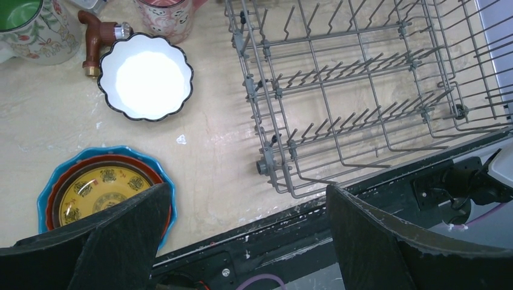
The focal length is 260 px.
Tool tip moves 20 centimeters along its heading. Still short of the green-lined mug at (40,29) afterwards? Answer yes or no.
Yes
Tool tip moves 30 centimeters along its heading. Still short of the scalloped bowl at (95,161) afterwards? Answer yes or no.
No
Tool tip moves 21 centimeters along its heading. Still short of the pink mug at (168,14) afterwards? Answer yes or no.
Yes
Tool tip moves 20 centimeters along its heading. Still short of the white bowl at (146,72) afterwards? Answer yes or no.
Yes
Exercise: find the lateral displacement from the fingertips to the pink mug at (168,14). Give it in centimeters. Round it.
12 centimeters left
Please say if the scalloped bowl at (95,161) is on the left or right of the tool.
Left
